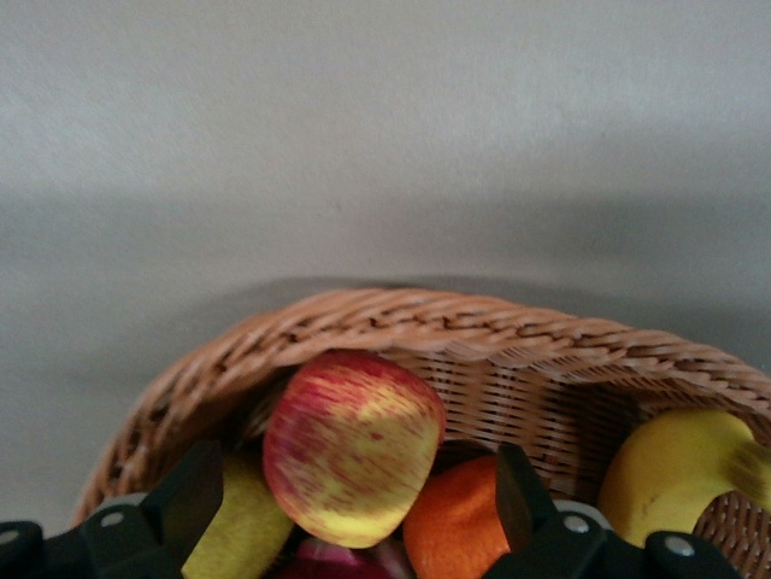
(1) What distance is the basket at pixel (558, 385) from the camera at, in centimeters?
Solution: 24.3
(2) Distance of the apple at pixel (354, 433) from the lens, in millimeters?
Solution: 163
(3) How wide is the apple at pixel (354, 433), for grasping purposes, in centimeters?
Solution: 6.1
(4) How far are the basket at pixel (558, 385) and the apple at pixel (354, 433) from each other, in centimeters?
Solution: 12.9
